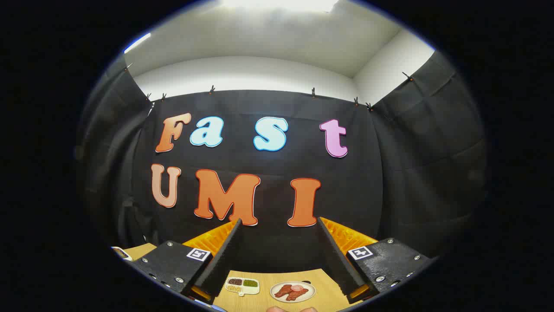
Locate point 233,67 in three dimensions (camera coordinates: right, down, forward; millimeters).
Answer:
(-892, -2065, 2027)

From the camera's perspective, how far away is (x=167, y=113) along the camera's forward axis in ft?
2.721

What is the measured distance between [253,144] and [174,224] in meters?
0.760

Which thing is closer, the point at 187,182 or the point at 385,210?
the point at 187,182

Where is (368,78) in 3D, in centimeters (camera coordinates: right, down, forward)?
(198.7, -214.9, 219.7)

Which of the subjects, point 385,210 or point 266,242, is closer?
point 266,242

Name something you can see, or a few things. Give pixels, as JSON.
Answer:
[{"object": "round white plate", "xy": [292, 291]}, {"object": "person", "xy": [276, 310]}, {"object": "small white divided tray", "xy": [242, 285]}, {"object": "wooden table", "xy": [320, 281]}]

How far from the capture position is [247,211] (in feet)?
2.139

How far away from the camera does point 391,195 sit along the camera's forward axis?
0.784m

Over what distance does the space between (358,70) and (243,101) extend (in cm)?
341.1

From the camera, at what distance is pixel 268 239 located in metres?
0.611

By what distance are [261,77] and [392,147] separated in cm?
223.9

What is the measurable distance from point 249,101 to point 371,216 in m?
1.275

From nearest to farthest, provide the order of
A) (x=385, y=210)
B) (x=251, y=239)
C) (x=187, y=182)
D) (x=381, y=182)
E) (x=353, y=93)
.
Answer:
(x=251, y=239) → (x=187, y=182) → (x=385, y=210) → (x=381, y=182) → (x=353, y=93)

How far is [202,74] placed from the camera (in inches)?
72.94

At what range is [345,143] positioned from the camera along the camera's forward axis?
0.924m

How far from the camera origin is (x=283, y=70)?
219.6 centimetres

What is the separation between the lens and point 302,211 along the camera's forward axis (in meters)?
0.691
